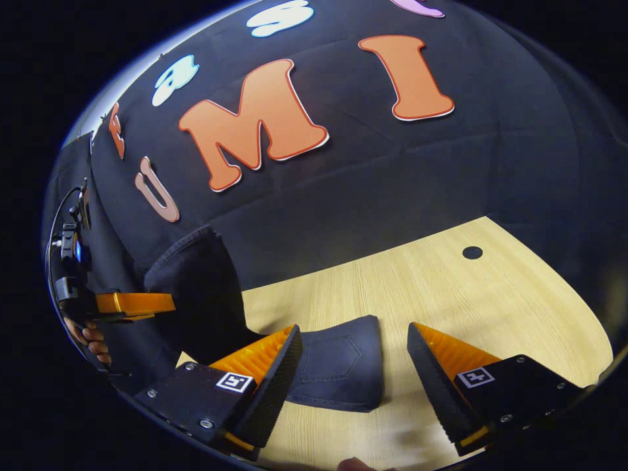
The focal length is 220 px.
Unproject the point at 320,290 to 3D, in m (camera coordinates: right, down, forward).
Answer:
(0.015, 0.182, 0.601)

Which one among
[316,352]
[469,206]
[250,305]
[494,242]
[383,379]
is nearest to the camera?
[383,379]

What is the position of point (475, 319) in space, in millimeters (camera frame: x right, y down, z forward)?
(300, 184, 281)

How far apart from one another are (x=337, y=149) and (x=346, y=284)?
15.88 inches

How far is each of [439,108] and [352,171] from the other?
291 millimetres

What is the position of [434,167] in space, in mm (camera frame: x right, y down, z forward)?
(296, -202, 443)

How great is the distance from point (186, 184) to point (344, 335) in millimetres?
639

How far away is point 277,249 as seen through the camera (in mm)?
662

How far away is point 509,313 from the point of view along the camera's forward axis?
0.240 m

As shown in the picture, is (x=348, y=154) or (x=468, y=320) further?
(x=348, y=154)

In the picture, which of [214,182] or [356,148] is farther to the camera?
[214,182]

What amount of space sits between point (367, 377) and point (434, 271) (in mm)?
340

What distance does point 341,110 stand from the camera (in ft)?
1.261

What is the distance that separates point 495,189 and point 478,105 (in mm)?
304

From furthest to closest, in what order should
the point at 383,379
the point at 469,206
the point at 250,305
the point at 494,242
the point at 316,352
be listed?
1. the point at 250,305
2. the point at 469,206
3. the point at 494,242
4. the point at 316,352
5. the point at 383,379

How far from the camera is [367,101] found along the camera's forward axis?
0.363 metres

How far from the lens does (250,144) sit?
1.478 ft

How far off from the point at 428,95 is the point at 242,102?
430 mm

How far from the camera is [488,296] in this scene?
0.306 meters

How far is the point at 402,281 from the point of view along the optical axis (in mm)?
479

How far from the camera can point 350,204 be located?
21.03 inches

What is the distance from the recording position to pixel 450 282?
399mm

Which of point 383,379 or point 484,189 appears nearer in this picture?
point 383,379
